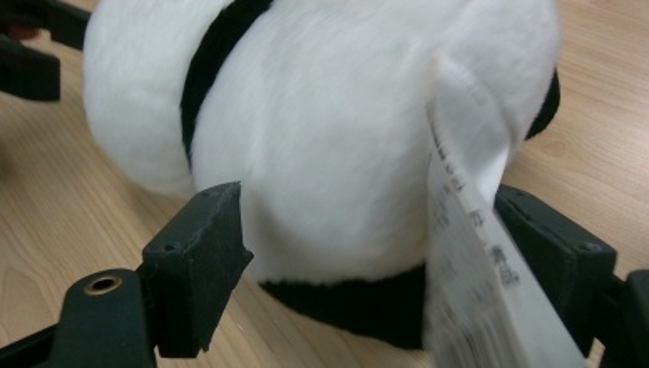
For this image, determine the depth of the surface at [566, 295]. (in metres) roughly 0.068 m
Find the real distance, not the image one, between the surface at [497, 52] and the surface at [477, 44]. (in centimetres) roughly 0.7 cm
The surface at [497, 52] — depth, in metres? roughly 0.104 m
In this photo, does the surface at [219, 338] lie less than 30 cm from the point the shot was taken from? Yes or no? yes
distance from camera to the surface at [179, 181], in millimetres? roughly 184 mm
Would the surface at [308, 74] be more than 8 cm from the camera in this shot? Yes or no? yes
